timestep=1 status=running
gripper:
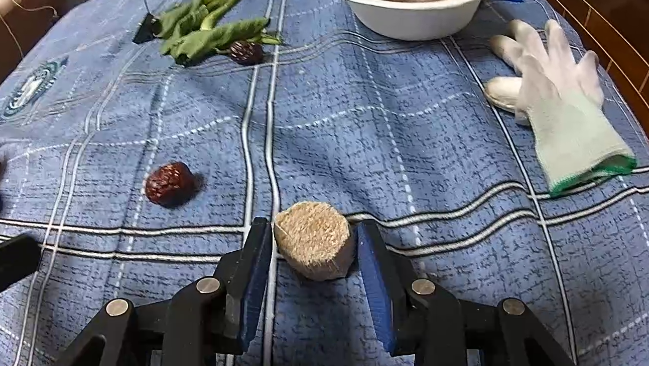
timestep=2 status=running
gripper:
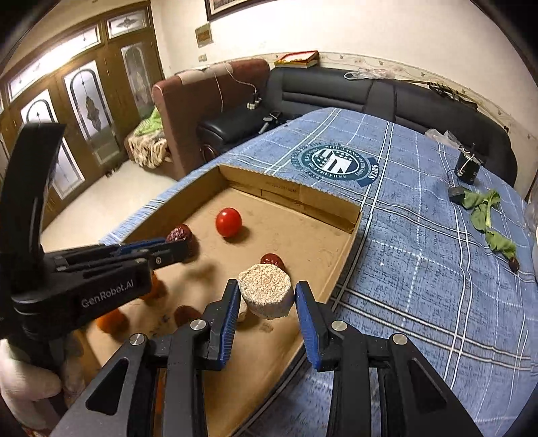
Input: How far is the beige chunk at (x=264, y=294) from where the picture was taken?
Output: 0.111 m
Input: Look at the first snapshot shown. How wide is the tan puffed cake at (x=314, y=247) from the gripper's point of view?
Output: 0.030 m
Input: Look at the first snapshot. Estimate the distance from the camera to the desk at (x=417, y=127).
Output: 0.171 m
